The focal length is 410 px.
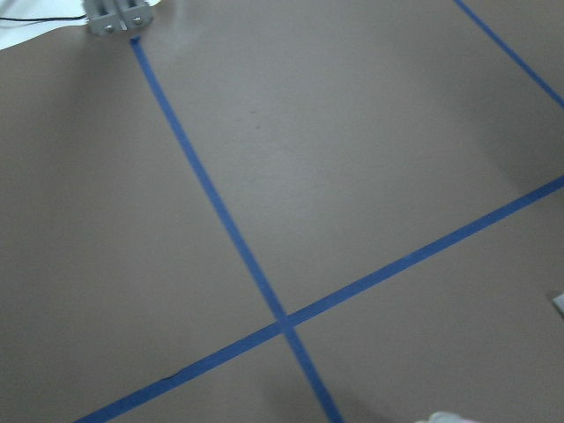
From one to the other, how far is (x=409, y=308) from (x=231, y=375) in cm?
15.6

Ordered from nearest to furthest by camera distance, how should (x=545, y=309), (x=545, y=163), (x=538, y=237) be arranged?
(x=545, y=309), (x=538, y=237), (x=545, y=163)

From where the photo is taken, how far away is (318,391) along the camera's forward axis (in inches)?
12.30

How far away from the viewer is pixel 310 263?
1.173 feet

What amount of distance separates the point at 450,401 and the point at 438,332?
0.052m

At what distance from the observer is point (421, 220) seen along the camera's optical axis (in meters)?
0.382

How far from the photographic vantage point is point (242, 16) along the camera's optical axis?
49.2cm

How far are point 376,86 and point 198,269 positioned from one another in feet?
0.910

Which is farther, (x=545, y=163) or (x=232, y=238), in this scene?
(x=545, y=163)

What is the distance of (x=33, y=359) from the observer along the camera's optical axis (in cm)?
31.2

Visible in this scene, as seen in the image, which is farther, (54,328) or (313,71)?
(313,71)

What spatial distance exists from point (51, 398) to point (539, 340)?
15.24 inches

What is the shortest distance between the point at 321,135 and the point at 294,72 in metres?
0.089

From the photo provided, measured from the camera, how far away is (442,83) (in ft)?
1.509

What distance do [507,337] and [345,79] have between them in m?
0.301

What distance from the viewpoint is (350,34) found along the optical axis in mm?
487

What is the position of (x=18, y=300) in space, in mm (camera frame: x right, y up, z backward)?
(-214, -71, -331)

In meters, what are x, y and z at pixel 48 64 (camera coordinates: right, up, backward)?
(-0.253, 0.161, -0.442)

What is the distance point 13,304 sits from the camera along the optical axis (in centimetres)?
32.9

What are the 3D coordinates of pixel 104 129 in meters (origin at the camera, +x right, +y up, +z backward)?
(-0.178, 0.084, -0.409)

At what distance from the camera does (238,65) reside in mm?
456

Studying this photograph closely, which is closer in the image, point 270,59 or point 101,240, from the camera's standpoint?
point 101,240

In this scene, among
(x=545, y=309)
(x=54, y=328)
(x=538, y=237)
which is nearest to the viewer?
(x=54, y=328)
